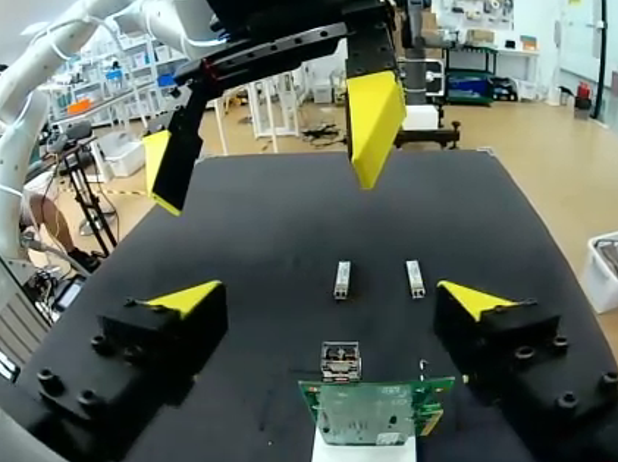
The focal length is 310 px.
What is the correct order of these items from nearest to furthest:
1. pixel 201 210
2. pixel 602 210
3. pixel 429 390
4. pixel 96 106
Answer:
pixel 429 390
pixel 201 210
pixel 602 210
pixel 96 106

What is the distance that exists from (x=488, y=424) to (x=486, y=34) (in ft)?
13.18

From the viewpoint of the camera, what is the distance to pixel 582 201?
1.39 metres

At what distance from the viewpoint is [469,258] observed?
1.154 feet

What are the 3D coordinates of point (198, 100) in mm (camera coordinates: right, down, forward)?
(-65, -71, 157)

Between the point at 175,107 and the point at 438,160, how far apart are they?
54.1cm

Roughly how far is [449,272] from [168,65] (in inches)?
185.27

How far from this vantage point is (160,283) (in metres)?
0.39

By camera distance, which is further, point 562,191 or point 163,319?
point 562,191

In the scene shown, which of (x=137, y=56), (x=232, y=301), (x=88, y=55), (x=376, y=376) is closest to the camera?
(x=376, y=376)

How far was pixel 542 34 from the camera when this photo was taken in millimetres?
2493

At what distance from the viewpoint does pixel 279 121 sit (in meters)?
2.89

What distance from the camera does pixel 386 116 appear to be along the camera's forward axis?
3.85 inches

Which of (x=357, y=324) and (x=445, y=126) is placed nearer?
(x=357, y=324)

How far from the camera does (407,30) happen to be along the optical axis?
1.87 meters

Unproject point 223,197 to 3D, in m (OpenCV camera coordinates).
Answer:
(-0.157, -0.058, 0.554)

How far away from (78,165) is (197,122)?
5.166 ft

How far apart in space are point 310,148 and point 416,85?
39.76 inches

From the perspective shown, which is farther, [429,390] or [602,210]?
[602,210]

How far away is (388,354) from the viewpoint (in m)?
0.27

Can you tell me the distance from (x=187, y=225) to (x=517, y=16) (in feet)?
13.90

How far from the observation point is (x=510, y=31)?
2606 mm

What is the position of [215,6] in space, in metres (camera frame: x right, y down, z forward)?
(-0.059, -0.125, 0.138)
